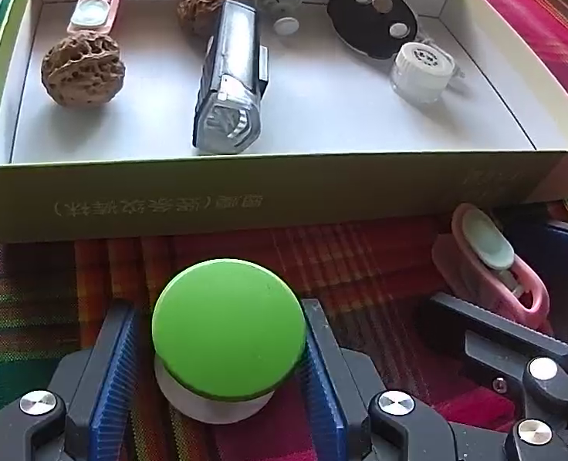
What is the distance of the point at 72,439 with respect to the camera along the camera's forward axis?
0.070 m

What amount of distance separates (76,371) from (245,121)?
0.098 meters

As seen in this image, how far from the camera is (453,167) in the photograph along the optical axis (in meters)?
0.149

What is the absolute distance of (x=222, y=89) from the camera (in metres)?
0.145

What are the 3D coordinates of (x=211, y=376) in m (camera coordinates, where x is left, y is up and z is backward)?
(0.014, -0.030, -0.094)

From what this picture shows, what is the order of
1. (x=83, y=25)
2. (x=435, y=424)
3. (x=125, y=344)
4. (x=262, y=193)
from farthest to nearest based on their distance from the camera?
(x=83, y=25), (x=262, y=193), (x=125, y=344), (x=435, y=424)

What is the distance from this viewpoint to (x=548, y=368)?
0.105m

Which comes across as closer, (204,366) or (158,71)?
(204,366)

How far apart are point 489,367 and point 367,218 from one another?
68mm

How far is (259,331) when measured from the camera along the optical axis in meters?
0.100

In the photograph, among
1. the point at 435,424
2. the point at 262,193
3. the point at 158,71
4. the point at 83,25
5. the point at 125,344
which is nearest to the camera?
the point at 435,424

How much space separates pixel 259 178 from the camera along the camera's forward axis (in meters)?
0.129

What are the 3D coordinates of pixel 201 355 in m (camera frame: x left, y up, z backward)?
(0.016, -0.026, -0.095)

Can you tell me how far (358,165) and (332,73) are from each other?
9.3cm

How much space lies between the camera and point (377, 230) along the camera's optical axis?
165mm

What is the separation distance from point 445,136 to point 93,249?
0.156 meters

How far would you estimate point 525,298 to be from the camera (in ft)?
0.475

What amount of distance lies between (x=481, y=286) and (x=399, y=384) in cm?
4.0

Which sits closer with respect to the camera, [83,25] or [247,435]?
[247,435]

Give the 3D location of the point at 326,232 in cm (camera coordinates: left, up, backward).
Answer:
(-1.4, -0.1, -15.9)

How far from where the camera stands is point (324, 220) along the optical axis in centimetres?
15.7

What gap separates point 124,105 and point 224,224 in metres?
0.067
